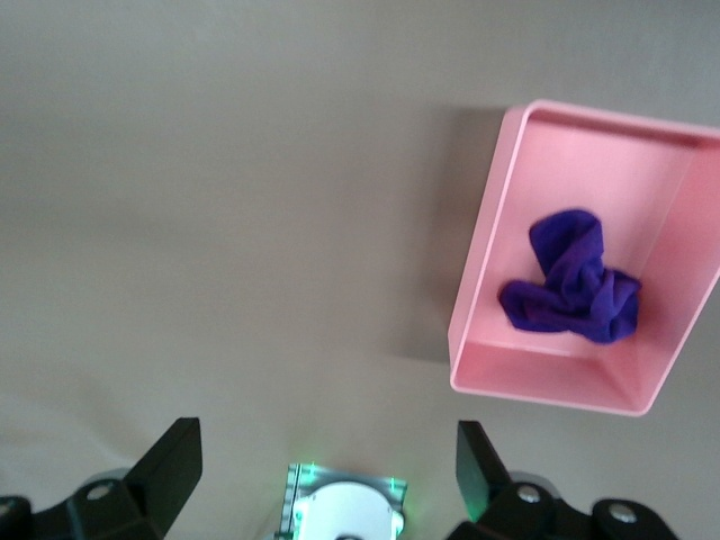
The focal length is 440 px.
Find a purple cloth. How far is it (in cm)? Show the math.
Location: (574, 281)
Edge pixels: (564, 331), (586, 210)
Size in pixels = √((586 − 564)² + (331 − 210)²) = 123 px
Physical size ≈ 14.4 cm
Distance from the camera = focal length × physical size / size in pixels = 440 × 14.4 / 123 = 51.5 cm
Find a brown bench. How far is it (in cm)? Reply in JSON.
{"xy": [226, 190], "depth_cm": 52.4}
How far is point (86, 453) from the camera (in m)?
0.716
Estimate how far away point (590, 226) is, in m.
0.505
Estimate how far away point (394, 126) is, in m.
0.486
